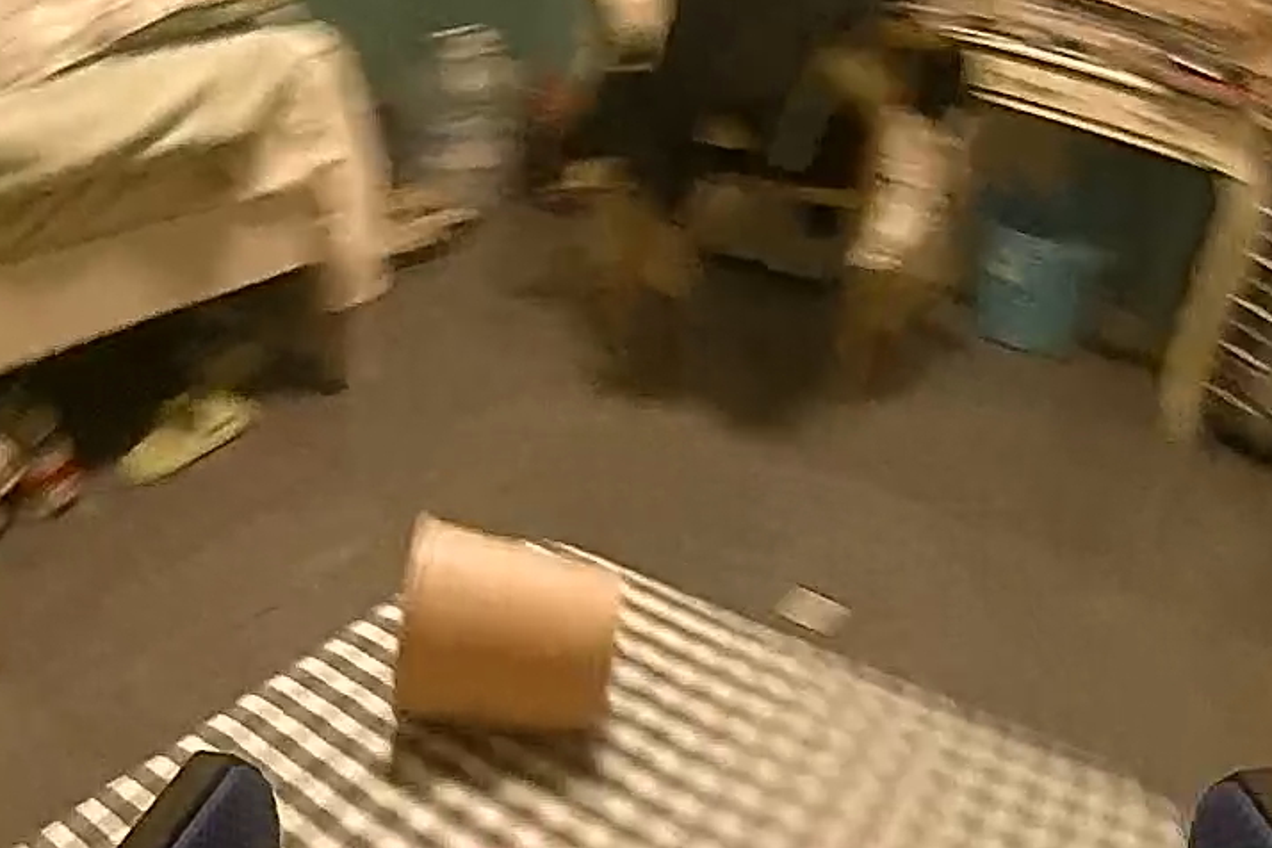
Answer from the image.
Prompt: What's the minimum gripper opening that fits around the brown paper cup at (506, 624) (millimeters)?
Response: I'd put it at 87 millimeters.

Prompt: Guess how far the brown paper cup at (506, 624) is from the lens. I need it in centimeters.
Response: I'd estimate 43.3 centimeters.

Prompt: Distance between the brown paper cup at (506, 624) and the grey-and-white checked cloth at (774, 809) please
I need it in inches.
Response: Straight line: 5.4 inches.

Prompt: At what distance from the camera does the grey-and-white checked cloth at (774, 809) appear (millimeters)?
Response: Estimated at 448 millimeters.

